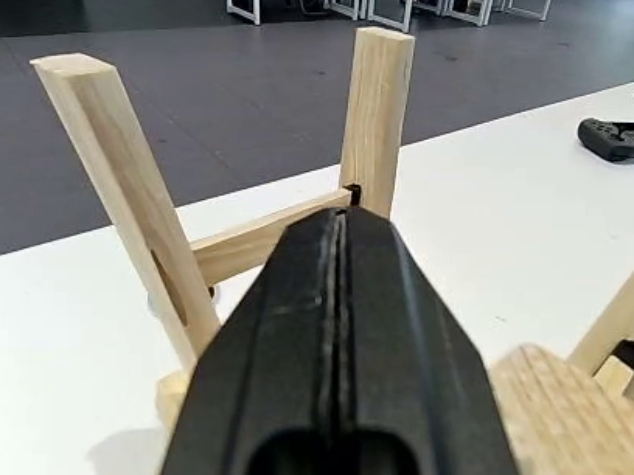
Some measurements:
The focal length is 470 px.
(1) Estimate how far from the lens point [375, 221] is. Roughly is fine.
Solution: 0.08 m.
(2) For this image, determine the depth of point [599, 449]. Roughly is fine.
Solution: 0.14 m.
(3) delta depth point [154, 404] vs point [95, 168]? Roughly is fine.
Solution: 0.18 m.
